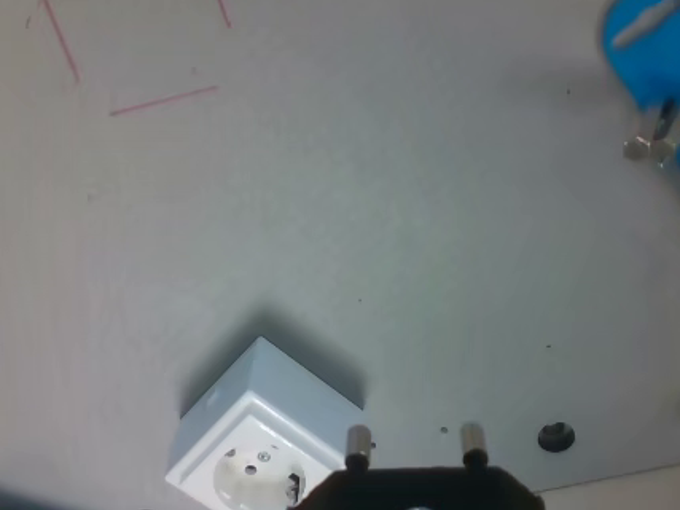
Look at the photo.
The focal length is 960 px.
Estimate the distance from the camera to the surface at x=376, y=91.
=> The surface at x=376, y=91 sits about 39.8 cm away.
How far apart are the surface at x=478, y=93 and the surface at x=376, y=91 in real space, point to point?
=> About 4.1 cm apart.
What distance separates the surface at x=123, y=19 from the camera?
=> The surface at x=123, y=19 sits about 39.1 cm away.
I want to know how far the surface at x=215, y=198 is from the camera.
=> About 41.9 cm from the camera.
